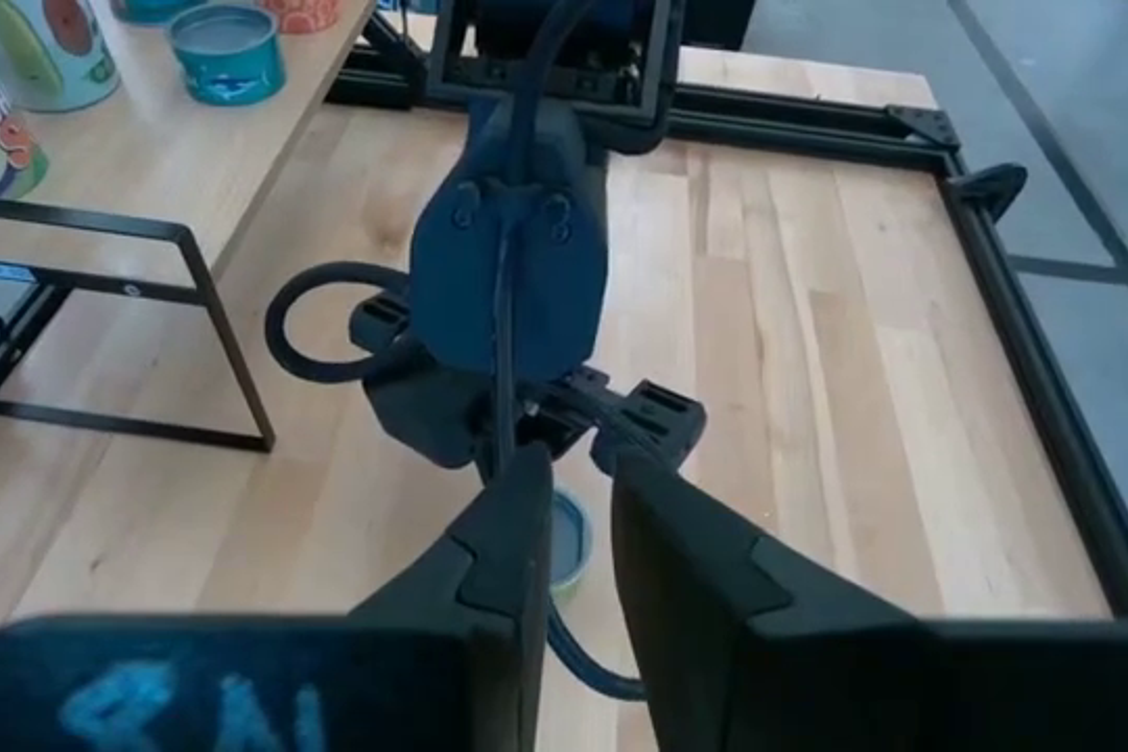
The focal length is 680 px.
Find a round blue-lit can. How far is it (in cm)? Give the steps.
Position in the image: (224, 34)
Endpoints: (180, 61), (279, 46)
Apparent size = √((279 - 180)² + (61 - 46)²) = 100 px
True size ≈ 5.7 cm
Distance from the camera = focal length · true size / apparent size = 680 · 5.7 / 100 = 38.8 cm
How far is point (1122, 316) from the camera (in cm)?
180.5
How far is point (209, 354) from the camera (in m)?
0.477
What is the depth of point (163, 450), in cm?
42.9
